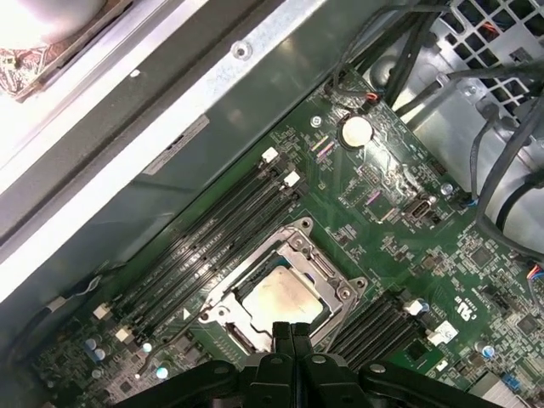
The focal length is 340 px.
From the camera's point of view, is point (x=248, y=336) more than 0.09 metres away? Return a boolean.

True

